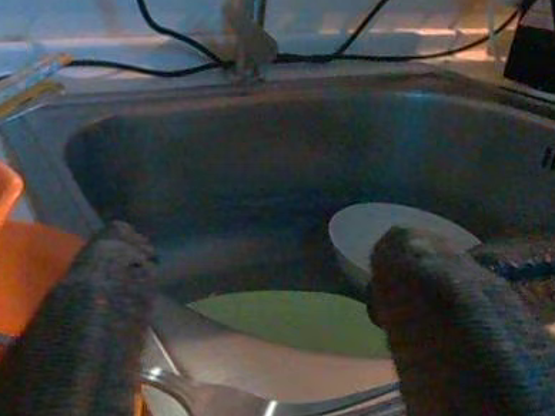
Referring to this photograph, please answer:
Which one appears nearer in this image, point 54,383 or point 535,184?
point 54,383

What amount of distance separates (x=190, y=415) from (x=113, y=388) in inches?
5.44

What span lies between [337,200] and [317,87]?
12.7cm

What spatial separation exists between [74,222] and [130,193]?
7.94 inches

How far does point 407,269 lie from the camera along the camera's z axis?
92mm

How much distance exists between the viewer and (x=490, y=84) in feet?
2.279

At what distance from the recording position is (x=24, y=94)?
0.805 feet

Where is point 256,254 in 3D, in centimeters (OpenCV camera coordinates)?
(-2.3, 4.8, 59.8)

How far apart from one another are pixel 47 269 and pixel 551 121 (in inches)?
20.68

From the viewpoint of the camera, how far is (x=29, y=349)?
0.214 feet

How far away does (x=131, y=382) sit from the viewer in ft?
0.253

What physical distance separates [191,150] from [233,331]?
1.058ft

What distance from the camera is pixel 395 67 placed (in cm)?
73.4

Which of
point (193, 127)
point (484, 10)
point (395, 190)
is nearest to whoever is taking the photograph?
point (193, 127)

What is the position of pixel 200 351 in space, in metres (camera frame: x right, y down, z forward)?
(-0.032, 0.059, 0.235)

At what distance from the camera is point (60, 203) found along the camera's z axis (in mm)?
335

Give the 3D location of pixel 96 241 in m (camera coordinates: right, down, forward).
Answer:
(-0.031, 0.006, 0.097)

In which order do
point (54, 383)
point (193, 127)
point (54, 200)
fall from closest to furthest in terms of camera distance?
1. point (54, 383)
2. point (54, 200)
3. point (193, 127)

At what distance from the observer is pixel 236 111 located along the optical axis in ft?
1.852

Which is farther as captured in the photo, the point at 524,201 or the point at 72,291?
the point at 524,201

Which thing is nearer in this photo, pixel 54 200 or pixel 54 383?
pixel 54 383

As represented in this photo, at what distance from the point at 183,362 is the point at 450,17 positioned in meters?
0.715

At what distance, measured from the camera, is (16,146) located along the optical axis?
400mm
